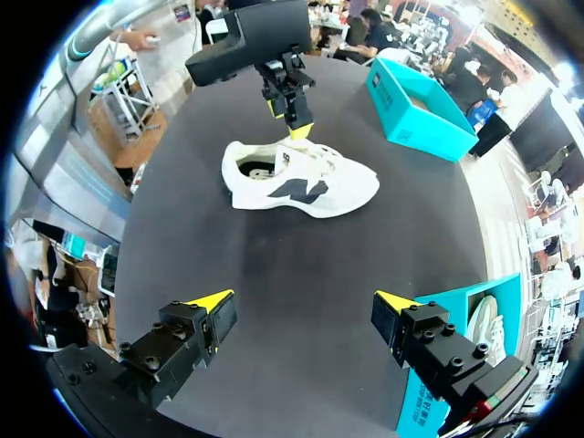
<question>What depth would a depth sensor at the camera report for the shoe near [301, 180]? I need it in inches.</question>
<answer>11.5 inches</answer>
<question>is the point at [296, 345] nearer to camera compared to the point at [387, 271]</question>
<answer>yes</answer>
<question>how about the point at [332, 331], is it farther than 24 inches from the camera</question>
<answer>no</answer>
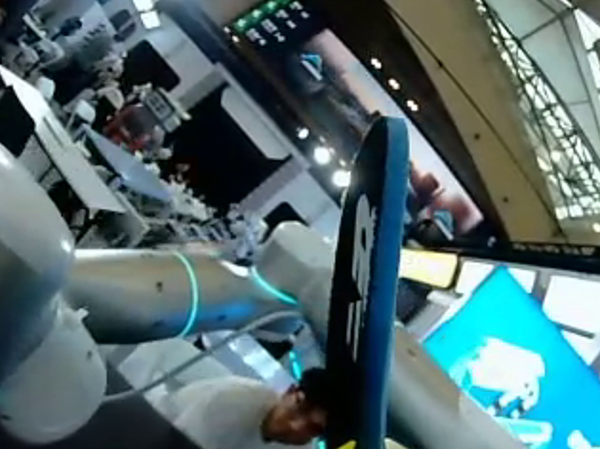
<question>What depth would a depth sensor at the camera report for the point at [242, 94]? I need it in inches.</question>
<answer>262.0 inches</answer>
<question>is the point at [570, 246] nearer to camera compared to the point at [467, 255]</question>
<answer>yes</answer>
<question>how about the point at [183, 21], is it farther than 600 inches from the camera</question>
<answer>no</answer>
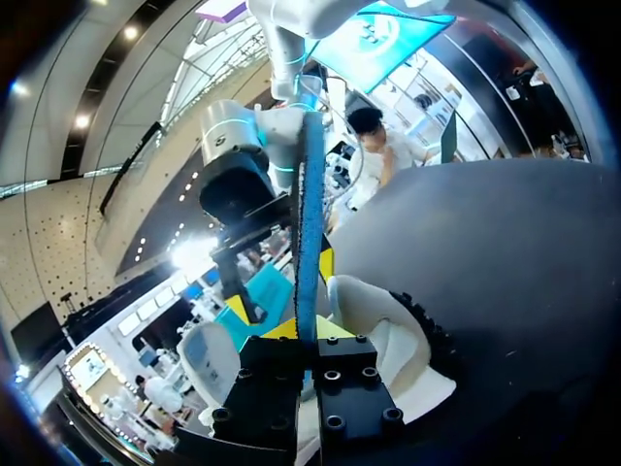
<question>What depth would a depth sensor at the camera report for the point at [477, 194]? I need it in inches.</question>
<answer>9.3 inches</answer>
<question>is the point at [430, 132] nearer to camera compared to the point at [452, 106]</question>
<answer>no</answer>
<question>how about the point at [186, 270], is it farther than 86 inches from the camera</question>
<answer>yes</answer>
